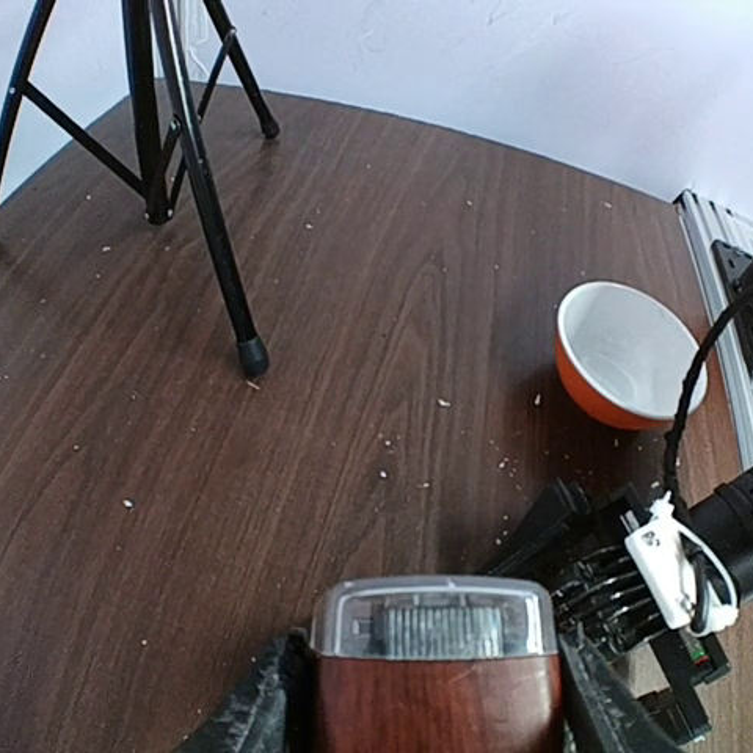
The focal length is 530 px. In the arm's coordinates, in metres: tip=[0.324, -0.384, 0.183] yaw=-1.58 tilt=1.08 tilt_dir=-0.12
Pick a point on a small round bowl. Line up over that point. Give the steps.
Small round bowl: at (625, 349)
Spot straight below the gripper: (431, 661)
Error right in the image ≈ 0.179 m
Error up in the image ≈ 0.239 m
Image right, in the arm's axes = (cos(yaw), sin(yaw)) = (cos(-1.58), sin(-1.58)) = (-0.009, -1.000)
Image up, in the arm's axes = (-sin(yaw), cos(yaw)) = (1.000, -0.009)
Move = error right × image right + error up × image up = 0.179 × (-0.009, -1.000) + 0.239 × (1.000, -0.009) = (0.237, -0.181) m
New position = tip + move = (0.324, -0.384) + (0.237, -0.181) = (0.561, -0.565) m
Distance to move = √(0.237² + (-0.181)²) = 0.298 m
Lined up before moving (within 0.02 m)? 0.298 ≥ 0.02, so no
